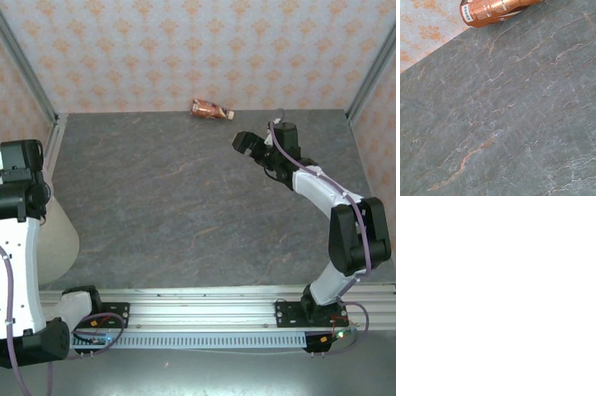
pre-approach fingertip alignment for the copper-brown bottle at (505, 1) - right by 0.2 in, up by 2.7 in
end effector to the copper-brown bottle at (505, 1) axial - 11.4 in
